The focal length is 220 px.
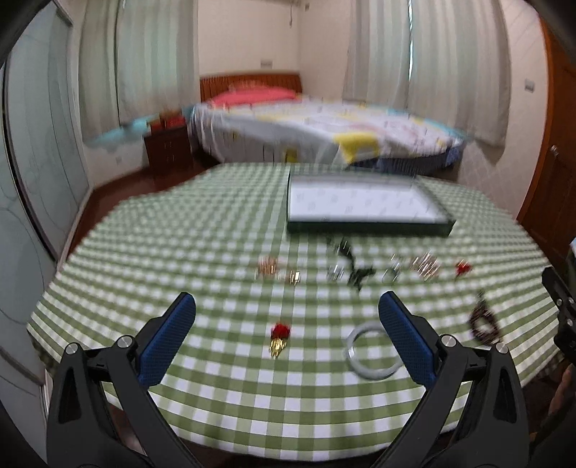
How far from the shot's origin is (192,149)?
224.9 cm

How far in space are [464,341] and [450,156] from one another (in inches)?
62.43

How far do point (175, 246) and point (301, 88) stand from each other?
3.08m

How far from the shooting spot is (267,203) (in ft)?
1.54

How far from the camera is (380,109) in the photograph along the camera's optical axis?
1.74 metres

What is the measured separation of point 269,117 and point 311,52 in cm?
219.8

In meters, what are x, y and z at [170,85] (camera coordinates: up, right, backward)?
(1.548, -1.240, -1.714)

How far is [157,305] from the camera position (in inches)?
10.13

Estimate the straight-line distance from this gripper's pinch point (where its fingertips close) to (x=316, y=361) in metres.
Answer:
0.13

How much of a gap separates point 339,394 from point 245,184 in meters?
0.50

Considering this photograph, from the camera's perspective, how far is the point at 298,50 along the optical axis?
2.31 meters

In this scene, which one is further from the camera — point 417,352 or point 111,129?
point 111,129

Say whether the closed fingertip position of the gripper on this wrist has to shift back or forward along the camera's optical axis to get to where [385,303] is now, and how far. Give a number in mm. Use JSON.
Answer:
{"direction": "back", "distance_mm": 24}

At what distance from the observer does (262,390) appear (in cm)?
18.0

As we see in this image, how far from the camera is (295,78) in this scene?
2521mm

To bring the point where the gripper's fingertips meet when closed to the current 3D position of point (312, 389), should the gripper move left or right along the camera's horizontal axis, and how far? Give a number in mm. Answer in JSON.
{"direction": "right", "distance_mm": 24}

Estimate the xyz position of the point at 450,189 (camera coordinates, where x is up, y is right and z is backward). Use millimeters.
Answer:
(138, 518, -558)

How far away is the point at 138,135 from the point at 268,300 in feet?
8.21

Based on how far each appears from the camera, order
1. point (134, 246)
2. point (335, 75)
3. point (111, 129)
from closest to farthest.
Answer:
point (134, 246), point (111, 129), point (335, 75)

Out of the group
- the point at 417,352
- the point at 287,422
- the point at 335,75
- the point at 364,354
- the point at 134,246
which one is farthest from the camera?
the point at 335,75

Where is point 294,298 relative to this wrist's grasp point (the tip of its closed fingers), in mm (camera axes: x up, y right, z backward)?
(-50, 8, -146)

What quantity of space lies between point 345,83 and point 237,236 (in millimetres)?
2359

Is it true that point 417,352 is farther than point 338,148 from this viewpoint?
No

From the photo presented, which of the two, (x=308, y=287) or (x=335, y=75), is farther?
(x=335, y=75)

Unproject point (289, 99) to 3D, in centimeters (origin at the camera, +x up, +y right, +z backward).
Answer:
(144.1, 1.2, -209.6)

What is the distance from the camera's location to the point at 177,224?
412mm

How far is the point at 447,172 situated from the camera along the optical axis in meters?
1.53
